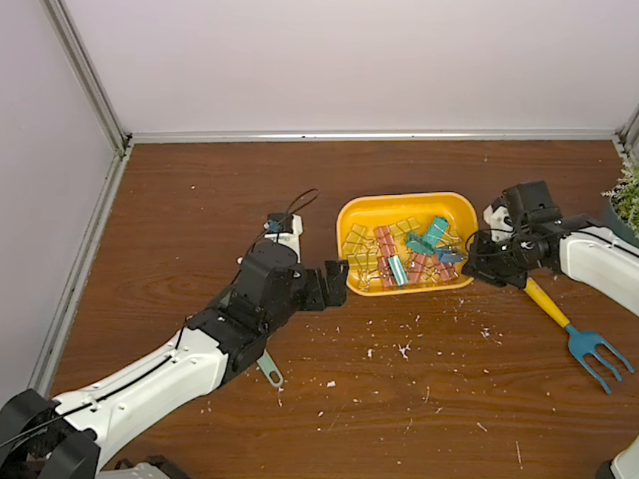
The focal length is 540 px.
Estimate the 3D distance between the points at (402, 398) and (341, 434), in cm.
11.0
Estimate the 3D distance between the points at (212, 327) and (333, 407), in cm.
32.3
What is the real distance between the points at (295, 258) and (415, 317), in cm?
35.7
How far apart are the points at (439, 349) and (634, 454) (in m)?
0.337
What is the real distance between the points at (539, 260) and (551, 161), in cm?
57.5
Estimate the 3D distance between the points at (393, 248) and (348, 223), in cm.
9.1
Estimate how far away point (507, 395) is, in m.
0.863
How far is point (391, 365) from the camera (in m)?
0.895
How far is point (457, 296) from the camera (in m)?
0.980
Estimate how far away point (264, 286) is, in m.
0.639
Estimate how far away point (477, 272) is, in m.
0.838
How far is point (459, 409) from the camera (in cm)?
85.0
